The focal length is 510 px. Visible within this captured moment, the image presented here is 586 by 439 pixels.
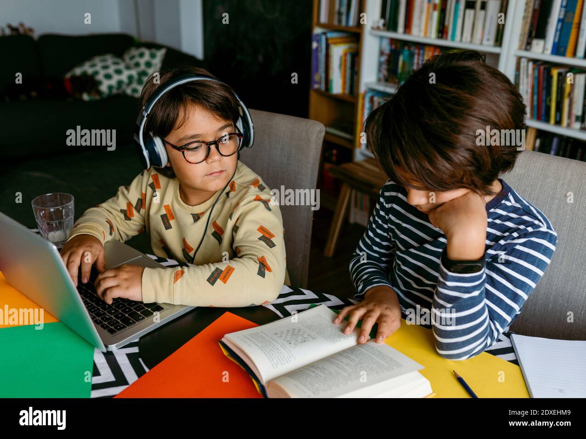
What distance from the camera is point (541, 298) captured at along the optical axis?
3.64 ft

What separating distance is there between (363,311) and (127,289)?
0.44m

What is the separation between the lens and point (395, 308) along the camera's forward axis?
2.97ft

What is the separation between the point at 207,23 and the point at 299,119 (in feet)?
9.16

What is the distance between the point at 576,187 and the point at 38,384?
1.04 meters

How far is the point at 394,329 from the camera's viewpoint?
0.87 metres

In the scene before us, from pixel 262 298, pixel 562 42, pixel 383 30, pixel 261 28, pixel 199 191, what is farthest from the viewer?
pixel 261 28

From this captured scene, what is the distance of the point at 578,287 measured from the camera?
3.43 ft

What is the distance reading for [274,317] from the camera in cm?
93

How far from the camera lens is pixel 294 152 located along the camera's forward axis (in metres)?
1.41

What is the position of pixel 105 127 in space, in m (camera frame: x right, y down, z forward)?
(-1.37, -0.67, 3.71)

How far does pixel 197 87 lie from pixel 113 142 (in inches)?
115

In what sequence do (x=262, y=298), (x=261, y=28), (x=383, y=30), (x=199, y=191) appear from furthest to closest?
(x=261, y=28)
(x=383, y=30)
(x=199, y=191)
(x=262, y=298)

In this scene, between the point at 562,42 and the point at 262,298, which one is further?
the point at 562,42

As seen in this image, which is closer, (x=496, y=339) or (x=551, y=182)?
(x=496, y=339)

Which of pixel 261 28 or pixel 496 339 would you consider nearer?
pixel 496 339

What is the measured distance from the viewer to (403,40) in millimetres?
2588

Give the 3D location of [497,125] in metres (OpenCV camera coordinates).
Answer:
(0.31, -0.14, 0.78)

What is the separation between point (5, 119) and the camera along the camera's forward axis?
3.37 meters

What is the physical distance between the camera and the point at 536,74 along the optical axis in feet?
6.72

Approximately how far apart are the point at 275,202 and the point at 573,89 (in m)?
1.46

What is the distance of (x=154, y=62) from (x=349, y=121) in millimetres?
1718

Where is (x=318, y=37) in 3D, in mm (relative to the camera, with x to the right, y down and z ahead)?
(139, -998, 2779)
